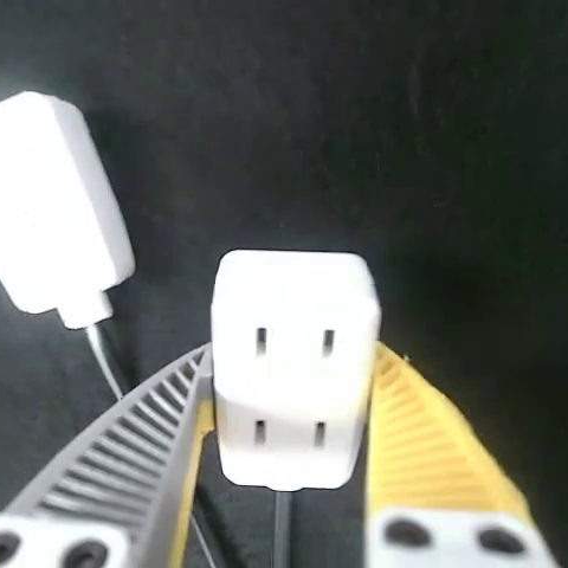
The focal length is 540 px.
In a coordinate system for this image where y increases upward, would the white socket block at [294, 314] get a lower y value than the white plug at [24, 165]? yes
Should the camera pan right to bring the white plug at [24, 165] to the centre of the shot? no
If the white plug at [24, 165] were pulled directly toward the white socket block at [294, 314], would it move to the right or left in the image? right
